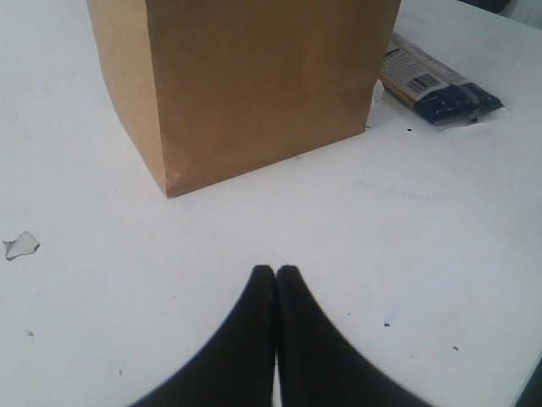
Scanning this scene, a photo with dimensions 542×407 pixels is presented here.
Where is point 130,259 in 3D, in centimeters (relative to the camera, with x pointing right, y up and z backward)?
(-9.5, -5.2, -28.8)

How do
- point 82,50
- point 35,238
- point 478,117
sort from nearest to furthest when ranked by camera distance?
point 35,238, point 478,117, point 82,50

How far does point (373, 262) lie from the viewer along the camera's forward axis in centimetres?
30.1

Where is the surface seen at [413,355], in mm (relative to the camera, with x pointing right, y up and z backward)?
(86, -102, -251)

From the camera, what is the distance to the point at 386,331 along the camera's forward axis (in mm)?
262

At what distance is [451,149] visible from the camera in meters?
0.41

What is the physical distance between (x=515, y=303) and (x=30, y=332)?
30.7 cm

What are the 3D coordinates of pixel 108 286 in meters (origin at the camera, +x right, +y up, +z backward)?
(-0.104, -0.066, -0.271)

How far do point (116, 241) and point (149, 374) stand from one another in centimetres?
10.3

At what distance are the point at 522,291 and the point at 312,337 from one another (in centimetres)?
27.4

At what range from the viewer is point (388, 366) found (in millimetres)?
244

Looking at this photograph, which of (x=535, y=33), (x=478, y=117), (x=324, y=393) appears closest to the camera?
(x=324, y=393)

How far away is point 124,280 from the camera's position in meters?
0.28

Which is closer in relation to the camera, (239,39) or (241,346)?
(241,346)

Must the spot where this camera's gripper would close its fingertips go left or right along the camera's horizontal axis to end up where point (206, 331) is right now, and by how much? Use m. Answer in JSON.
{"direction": "left", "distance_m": 0.040}

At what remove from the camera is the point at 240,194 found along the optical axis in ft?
1.13

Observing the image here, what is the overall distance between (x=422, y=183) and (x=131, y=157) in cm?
25.9

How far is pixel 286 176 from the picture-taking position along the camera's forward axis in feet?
1.20

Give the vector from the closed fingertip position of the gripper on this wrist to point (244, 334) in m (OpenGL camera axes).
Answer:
(-0.007, 0.003, 0.039)

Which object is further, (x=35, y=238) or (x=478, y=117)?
(x=478, y=117)

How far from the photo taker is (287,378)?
7.0 cm

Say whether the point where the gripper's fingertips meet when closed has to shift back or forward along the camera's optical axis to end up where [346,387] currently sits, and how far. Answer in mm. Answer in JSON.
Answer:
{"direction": "back", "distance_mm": 57}

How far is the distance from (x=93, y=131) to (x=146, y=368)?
0.24 metres

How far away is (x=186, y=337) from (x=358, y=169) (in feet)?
0.70

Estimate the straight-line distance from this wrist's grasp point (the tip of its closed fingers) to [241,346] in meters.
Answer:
0.04

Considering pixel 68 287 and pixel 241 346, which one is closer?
pixel 241 346

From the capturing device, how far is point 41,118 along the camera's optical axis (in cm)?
40.3
